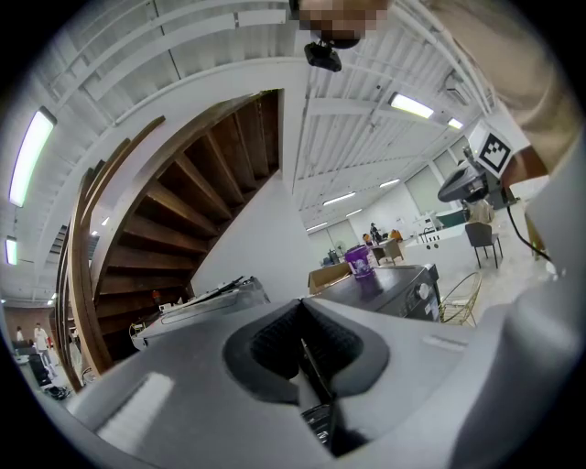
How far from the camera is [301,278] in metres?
1.80

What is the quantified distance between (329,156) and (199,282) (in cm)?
288.2

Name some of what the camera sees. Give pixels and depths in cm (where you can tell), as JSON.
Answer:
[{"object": "purple tub", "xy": [357, 259], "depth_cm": 78.6}, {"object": "black washing machine", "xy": [393, 283], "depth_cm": 49.3}, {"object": "grey-lidded machine", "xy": [197, 305], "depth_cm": 48.8}, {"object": "wooden staircase", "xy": [192, 201], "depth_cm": 106.5}, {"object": "wire basket", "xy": [457, 297]}]

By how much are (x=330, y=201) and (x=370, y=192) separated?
7.139ft

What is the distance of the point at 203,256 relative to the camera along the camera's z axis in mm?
1585

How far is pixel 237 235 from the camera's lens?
174.1 centimetres

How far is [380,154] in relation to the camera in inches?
106.37

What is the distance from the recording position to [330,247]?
20.181 feet

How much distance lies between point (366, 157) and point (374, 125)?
4.741 feet

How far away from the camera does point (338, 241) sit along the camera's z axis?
619.2 cm

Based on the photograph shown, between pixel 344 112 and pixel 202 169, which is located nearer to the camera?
pixel 202 169

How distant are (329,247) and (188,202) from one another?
18.930ft

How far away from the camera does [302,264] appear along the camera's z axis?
184.8cm

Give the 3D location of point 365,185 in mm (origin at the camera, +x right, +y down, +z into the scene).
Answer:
(2354, -1544, 4204)

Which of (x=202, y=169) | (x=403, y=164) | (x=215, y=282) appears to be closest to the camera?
(x=202, y=169)

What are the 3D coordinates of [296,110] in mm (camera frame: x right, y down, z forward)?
(9, -1132, 1044)

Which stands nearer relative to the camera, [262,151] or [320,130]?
[262,151]

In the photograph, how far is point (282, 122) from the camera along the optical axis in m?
1.15
